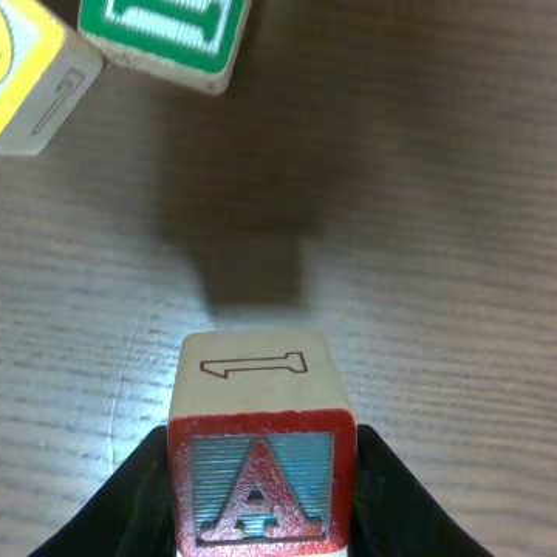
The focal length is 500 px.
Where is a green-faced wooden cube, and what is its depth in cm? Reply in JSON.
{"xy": [167, 37], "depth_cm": 9.4}
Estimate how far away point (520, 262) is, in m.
0.139
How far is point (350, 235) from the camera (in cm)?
13.5
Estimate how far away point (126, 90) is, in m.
0.124
